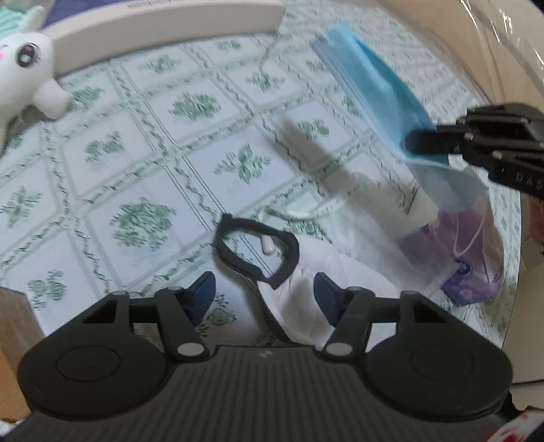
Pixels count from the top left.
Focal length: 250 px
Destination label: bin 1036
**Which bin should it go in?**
Bin 1036

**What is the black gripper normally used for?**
Grasping and moving objects

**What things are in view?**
A floral fabric, black gripper parts, a light blue item, a white item, a black loop, a shiny purple item and part of a white plush-looking object.

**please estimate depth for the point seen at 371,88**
14.6 cm

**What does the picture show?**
A black gripper is over a floral-patterned fabric with several soft items lying on it.

